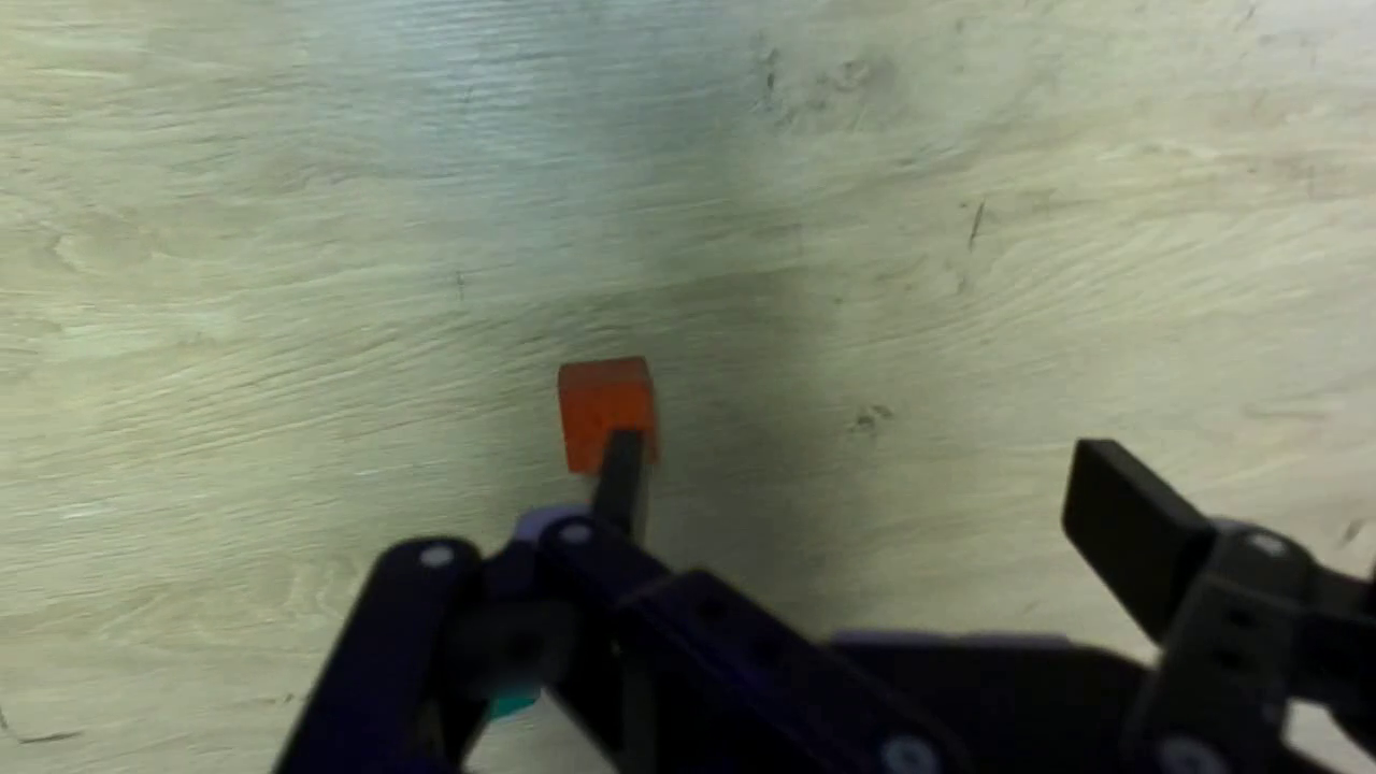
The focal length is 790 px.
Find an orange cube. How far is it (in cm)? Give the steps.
Position in the image: (604, 385)
Edge pixels: (562, 420), (654, 410)
Apparent span = √((654 - 562)² + (420 - 410)²) = 93 px
Real span ≈ 3.8 cm
Distance = focal length × real span / apparent span = 790 × 3.8 / 93 = 32.3 cm
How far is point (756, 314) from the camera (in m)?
0.37
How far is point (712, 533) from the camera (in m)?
0.39
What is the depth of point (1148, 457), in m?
0.42
